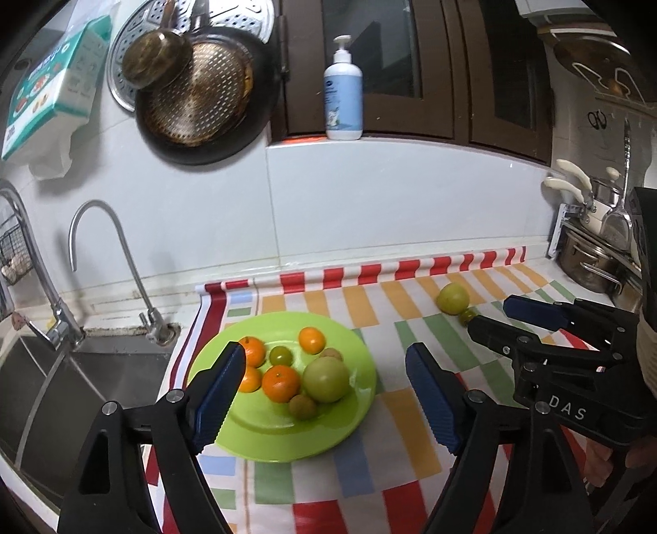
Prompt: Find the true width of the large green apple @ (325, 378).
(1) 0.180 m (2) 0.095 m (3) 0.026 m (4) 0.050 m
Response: 4

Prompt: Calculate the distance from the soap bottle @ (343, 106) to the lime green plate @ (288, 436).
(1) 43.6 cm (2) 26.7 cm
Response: 1

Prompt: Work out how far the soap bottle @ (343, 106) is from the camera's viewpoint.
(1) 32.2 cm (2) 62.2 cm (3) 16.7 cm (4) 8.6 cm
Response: 1

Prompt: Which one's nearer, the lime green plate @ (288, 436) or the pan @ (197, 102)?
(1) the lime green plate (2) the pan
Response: 1

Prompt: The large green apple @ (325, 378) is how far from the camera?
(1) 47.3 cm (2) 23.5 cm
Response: 2

